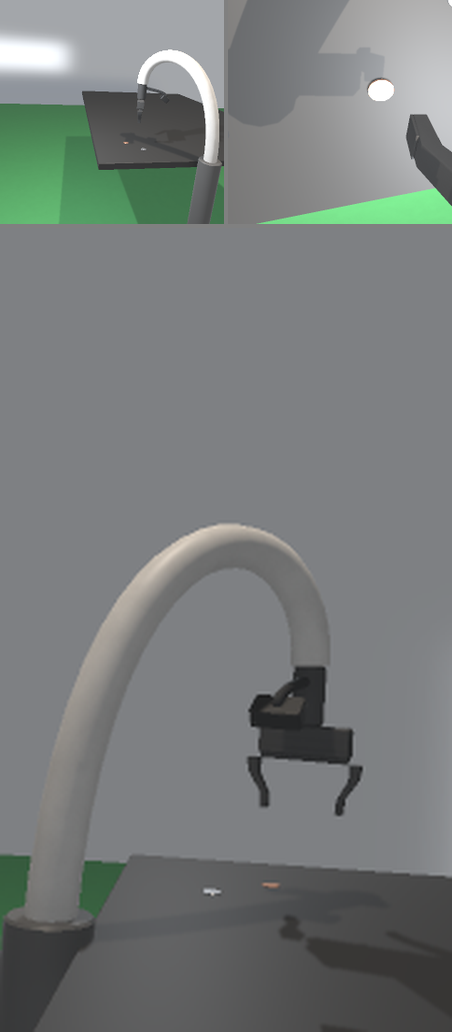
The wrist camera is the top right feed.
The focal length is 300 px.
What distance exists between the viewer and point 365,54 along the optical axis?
0.25 m

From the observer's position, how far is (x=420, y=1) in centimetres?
21.9

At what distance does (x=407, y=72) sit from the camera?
0.847 ft

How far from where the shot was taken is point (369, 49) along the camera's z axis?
24.4 cm

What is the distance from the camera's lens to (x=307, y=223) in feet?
6.48

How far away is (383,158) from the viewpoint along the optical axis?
1.072 ft

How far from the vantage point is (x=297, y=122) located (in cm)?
29.5
